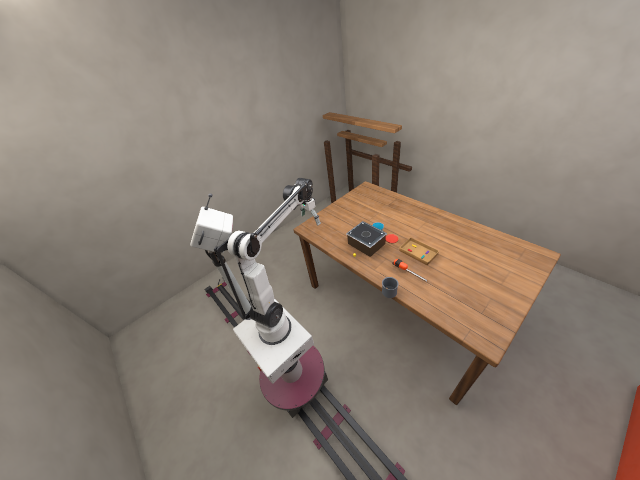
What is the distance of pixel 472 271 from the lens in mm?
1610

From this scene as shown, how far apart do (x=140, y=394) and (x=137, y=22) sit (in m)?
2.813

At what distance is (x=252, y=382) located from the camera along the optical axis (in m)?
2.064

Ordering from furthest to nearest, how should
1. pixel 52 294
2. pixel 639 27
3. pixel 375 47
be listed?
pixel 375 47 > pixel 52 294 > pixel 639 27

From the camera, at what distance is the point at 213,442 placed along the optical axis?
70.95 inches

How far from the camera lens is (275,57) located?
8.168 ft

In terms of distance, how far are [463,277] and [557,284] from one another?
4.905 feet

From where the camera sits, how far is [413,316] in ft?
7.530

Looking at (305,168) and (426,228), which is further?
(305,168)

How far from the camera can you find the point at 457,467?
1.544m

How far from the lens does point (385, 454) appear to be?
163.2 centimetres

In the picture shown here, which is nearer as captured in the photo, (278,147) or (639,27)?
(639,27)

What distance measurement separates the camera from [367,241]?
1.776 meters

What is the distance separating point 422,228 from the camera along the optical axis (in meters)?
1.959

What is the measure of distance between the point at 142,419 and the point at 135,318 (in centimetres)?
105.6

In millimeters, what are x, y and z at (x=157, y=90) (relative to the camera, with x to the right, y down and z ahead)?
(-1269, -1167, 1993)

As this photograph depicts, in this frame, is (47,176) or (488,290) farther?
(47,176)

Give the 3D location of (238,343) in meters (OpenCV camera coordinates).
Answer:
(-0.744, 0.945, 2.331)

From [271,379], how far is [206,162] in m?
2.058

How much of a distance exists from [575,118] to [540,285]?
1359 mm

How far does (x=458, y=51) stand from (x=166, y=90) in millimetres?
2438

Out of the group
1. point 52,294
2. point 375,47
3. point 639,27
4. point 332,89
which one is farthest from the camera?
point 332,89

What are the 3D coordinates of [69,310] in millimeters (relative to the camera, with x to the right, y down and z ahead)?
(-2190, 616, 2231)
